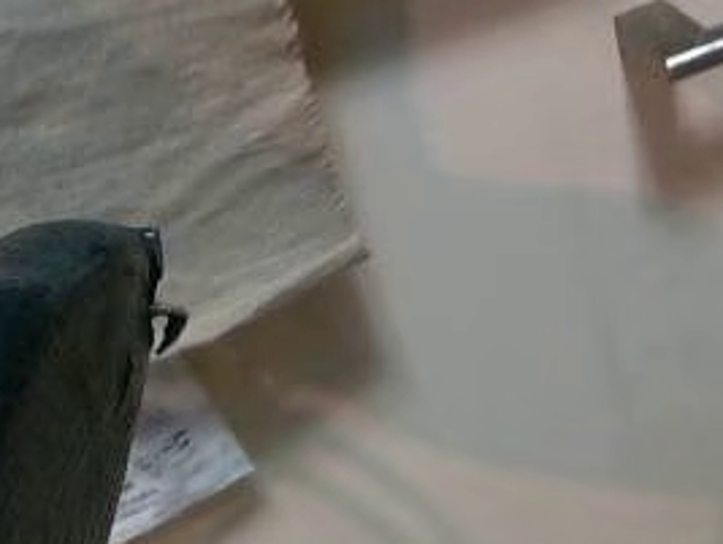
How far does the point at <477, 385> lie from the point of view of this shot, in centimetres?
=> 33.4 centimetres
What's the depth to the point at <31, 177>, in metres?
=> 0.237 metres
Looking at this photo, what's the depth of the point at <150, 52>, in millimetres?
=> 228 millimetres
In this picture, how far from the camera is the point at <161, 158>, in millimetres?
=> 240 millimetres
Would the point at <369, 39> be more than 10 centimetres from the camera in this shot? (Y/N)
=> Y
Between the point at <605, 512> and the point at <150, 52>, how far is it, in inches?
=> 9.1 inches
